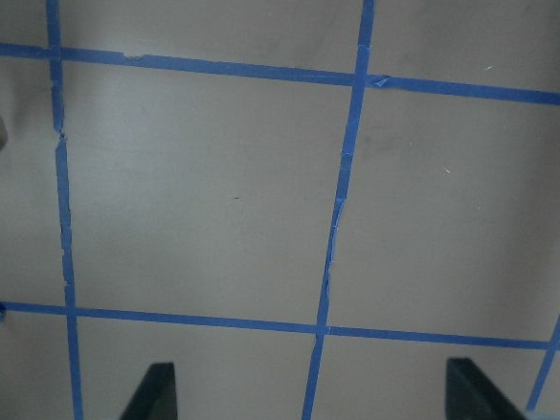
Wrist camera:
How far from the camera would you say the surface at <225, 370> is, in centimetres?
45.1 centimetres from the camera.
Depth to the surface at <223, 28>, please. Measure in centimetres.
34.3 centimetres, roughly.
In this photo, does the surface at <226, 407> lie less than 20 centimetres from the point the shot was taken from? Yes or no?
no
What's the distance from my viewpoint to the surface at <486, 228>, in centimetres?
It's 40.3 centimetres away.
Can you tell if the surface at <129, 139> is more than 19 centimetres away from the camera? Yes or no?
yes
